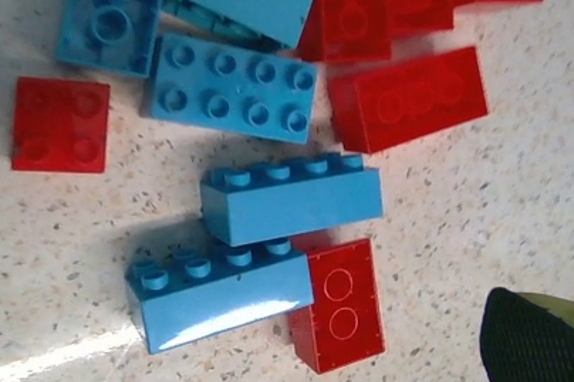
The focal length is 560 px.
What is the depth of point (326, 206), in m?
0.206
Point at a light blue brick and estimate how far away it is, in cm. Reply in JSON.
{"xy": [218, 294], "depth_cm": 19.3}
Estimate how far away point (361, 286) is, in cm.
22.0
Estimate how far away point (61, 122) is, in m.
0.187
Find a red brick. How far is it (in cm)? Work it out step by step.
Position in the image: (337, 304)
Edge pixels: (325, 246), (341, 367)
Span in the image = √((341 − 325)² + (367 − 246)²) = 122 px
Real span ≈ 4.9 cm
Distance = focal length × real span ÷ span in the image = 560 × 4.9 ÷ 122 = 22.5 cm
